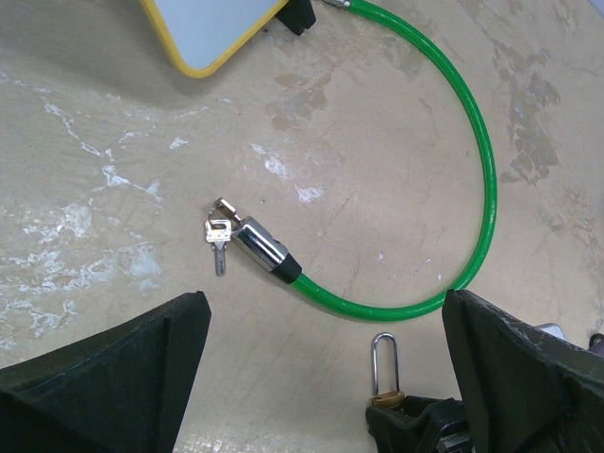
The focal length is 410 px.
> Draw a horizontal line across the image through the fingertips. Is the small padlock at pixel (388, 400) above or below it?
below
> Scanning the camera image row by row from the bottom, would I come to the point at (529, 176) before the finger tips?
no
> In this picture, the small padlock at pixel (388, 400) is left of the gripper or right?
right
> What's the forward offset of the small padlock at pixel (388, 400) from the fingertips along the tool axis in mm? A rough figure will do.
45
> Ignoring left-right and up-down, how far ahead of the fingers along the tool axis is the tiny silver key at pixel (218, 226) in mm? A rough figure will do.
123
